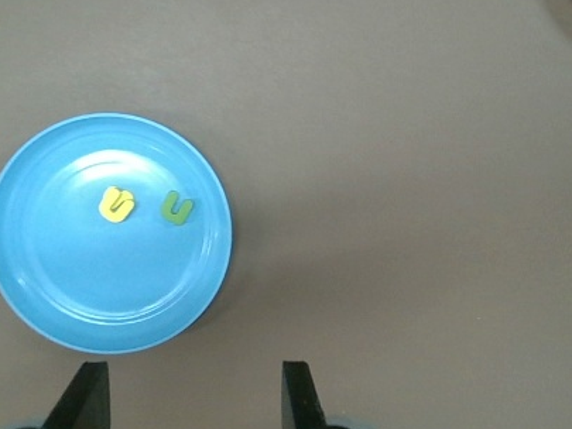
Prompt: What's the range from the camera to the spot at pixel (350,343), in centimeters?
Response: The camera is 50.5cm from the spot at pixel (350,343).

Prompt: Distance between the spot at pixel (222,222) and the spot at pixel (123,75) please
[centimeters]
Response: Around 14.7cm.

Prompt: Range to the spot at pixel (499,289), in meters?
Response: I'd estimate 0.522m.

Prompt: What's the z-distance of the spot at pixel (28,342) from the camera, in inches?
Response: Roughly 17.9in.

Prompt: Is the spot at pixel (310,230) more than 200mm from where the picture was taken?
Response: Yep

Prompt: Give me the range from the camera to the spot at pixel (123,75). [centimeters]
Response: Somewhere near 43.9cm.

